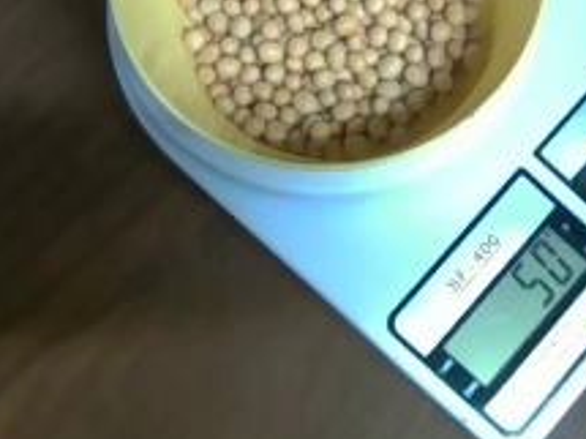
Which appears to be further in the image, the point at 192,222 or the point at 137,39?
the point at 192,222

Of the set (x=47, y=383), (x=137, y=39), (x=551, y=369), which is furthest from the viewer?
(x=47, y=383)

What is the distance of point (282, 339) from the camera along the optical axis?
0.302 meters

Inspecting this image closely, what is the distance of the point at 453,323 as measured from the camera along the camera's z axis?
278 mm

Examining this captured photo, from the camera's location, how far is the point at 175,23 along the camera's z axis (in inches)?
10.59

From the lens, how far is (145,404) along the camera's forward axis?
0.303m

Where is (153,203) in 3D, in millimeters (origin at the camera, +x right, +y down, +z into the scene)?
(-47, -6, 316)

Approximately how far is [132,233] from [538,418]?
149 mm

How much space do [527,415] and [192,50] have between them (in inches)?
5.99

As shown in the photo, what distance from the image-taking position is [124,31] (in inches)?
9.32

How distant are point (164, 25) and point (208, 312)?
99 mm

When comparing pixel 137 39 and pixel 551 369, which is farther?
pixel 551 369

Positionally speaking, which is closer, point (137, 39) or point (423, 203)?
point (137, 39)

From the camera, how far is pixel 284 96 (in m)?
0.267

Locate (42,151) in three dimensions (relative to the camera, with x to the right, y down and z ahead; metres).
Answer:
(-0.086, -0.024, 0.324)

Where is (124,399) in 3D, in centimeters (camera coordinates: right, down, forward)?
(-5.4, 5.9, 30.4)

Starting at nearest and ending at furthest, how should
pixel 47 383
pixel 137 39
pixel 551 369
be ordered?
pixel 137 39 < pixel 551 369 < pixel 47 383

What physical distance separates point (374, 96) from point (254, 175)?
1.80 inches

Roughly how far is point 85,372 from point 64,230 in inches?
1.93

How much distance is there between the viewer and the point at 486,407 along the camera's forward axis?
273mm

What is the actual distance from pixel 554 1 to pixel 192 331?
166 mm

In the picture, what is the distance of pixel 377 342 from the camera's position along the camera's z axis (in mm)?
278

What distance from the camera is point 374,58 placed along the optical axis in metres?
0.265
